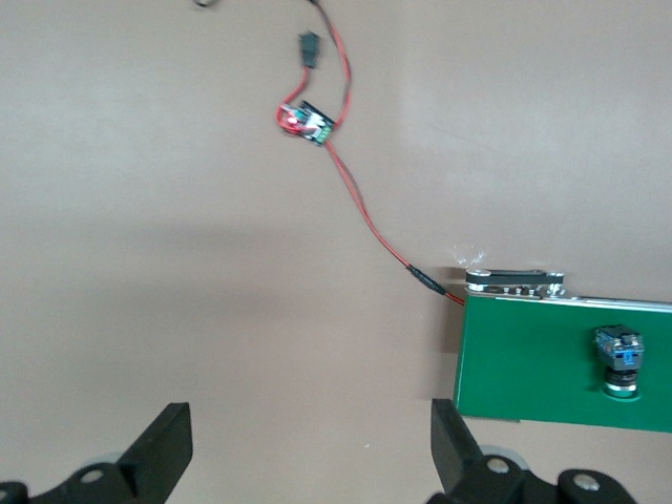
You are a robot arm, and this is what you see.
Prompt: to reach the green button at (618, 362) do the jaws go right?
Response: Yes

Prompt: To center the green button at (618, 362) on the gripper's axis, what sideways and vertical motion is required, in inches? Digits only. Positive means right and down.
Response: [12.3, 3.0]

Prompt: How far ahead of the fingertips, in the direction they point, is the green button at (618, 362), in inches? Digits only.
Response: 10.5

